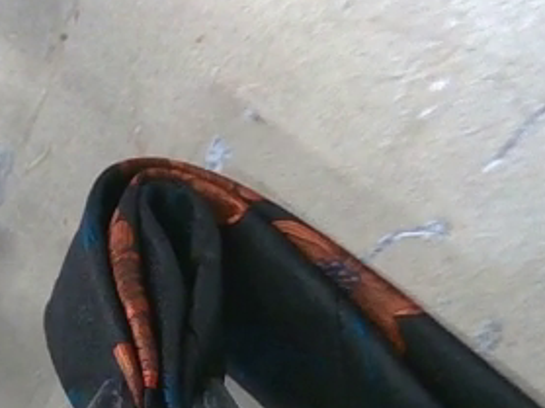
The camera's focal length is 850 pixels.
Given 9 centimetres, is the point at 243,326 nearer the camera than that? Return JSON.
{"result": false}
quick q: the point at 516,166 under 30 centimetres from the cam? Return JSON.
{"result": true}
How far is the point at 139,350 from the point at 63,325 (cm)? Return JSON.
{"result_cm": 2.4}
